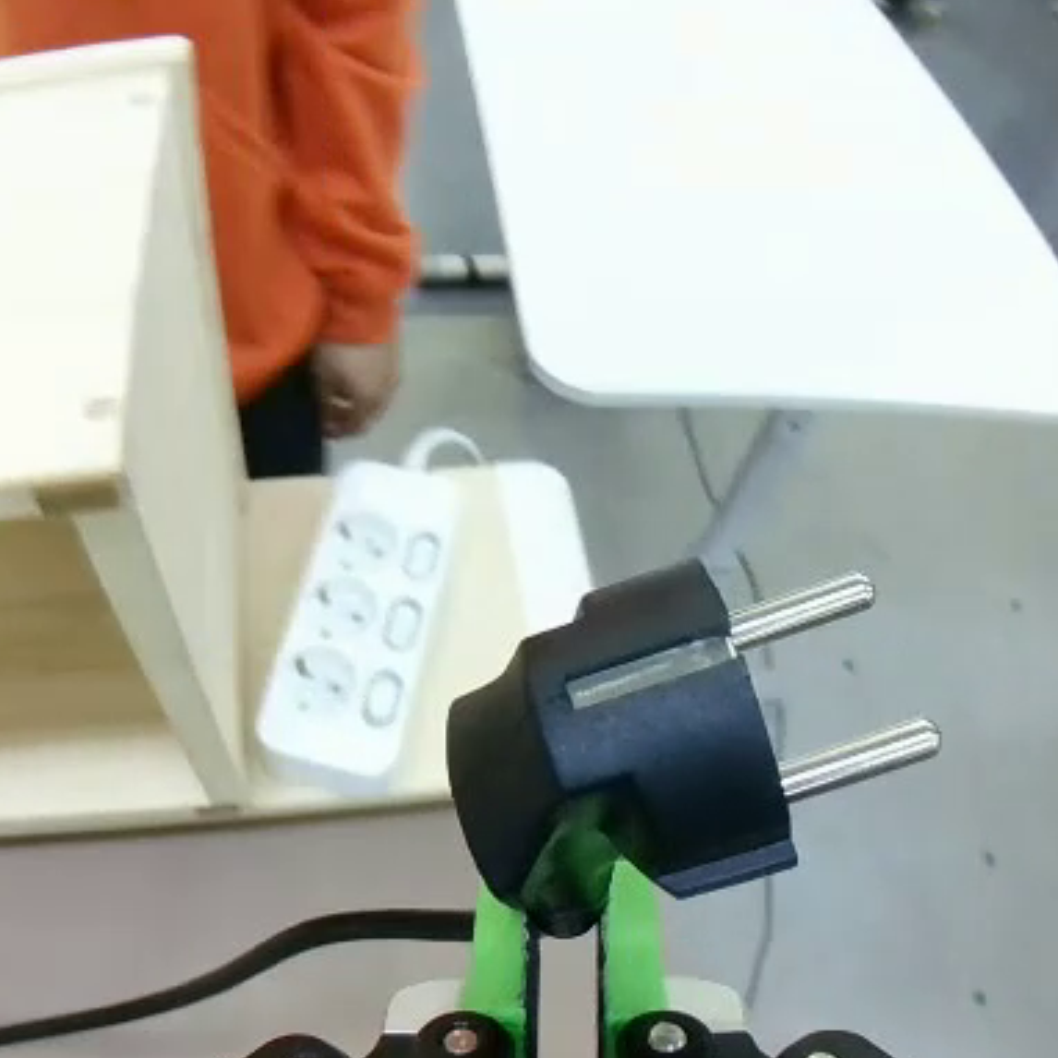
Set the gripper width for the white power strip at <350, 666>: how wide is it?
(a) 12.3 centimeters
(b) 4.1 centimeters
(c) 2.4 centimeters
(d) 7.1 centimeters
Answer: d
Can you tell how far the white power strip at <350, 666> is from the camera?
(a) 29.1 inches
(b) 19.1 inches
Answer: b
